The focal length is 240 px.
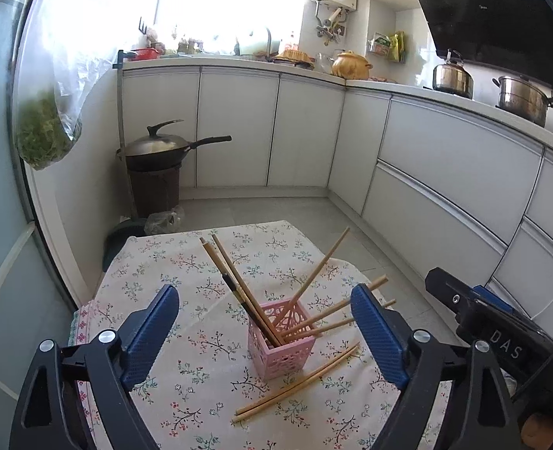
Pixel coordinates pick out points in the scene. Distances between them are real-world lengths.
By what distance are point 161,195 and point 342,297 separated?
2.731 feet

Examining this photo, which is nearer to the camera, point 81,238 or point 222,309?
point 222,309

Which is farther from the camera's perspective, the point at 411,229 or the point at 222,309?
the point at 411,229

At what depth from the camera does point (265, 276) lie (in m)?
0.486

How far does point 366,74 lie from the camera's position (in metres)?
1.090

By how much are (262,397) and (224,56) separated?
1811 millimetres

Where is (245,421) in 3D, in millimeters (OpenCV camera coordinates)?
(-37, 262, 238)

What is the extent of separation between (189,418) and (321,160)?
4.566 ft

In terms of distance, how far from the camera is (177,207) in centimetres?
101.8

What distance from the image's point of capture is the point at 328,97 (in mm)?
1190

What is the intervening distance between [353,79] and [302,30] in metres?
0.763

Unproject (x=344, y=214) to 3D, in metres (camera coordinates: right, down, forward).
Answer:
(0.409, -0.061, 1.393)

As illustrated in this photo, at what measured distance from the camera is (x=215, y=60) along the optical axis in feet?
3.016

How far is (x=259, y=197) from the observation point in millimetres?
1421

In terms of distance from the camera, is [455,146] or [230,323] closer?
[230,323]

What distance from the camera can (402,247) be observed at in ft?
3.074

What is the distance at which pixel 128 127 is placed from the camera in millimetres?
943

